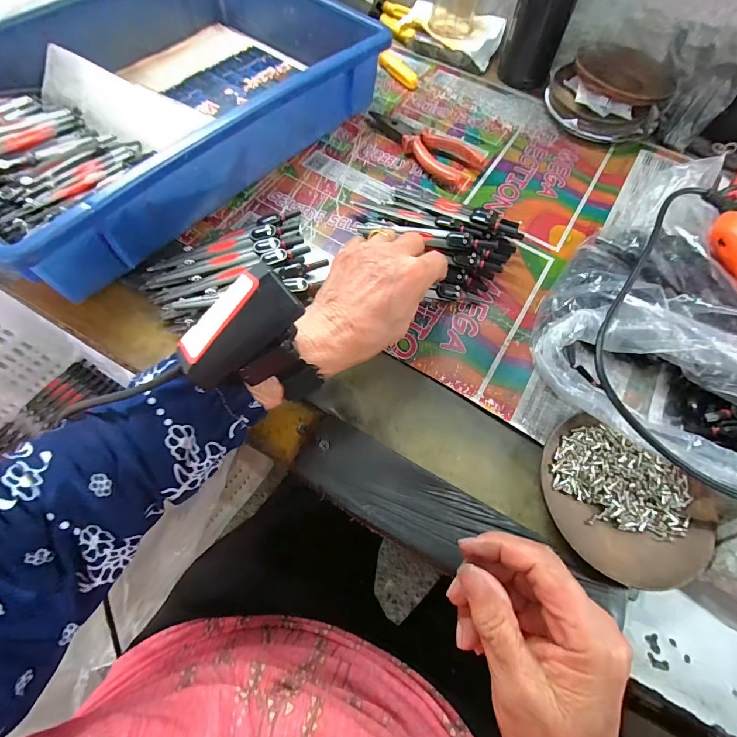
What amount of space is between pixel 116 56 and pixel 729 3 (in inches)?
26.94

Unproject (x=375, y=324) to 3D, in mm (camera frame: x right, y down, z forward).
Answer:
(5, -29, 244)

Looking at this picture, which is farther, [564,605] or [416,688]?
[416,688]

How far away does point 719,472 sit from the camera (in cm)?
25.6

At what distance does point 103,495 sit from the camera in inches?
7.72

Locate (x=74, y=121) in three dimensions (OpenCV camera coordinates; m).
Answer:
(-0.271, -0.227, 0.348)

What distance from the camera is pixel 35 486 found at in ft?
0.611

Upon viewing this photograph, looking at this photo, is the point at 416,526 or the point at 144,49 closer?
the point at 416,526

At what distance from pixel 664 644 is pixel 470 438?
17.0 cm

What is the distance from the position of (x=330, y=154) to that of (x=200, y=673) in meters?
0.473

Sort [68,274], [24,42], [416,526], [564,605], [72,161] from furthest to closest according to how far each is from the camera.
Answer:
1. [24,42]
2. [72,161]
3. [68,274]
4. [416,526]
5. [564,605]

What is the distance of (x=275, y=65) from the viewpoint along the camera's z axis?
48.0 centimetres

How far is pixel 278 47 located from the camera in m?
0.501

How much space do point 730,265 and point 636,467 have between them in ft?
0.673

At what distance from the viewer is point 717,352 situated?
0.288 meters

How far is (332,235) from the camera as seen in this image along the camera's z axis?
14.55 inches

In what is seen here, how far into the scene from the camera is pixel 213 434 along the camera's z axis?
0.712 ft

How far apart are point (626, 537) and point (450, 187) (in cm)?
35.2

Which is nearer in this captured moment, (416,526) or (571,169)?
(416,526)

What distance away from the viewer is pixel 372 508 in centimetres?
25.4

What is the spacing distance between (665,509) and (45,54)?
69.9cm

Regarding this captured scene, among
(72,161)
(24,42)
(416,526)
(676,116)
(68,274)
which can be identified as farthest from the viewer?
(676,116)

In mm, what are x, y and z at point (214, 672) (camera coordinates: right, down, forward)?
(-101, 201, 250)
